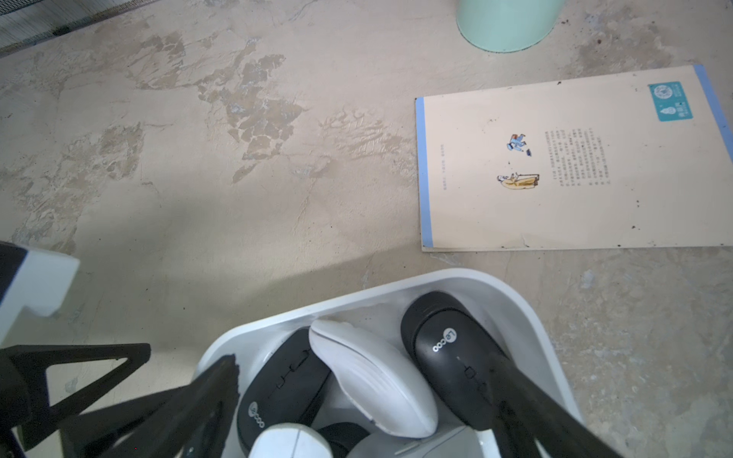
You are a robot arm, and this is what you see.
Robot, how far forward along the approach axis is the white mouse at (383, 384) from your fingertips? ~3.6 centimetres.
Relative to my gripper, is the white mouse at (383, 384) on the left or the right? Right.
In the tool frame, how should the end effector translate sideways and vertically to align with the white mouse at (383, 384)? Right 1.2 centimetres, down 5.8 centimetres.
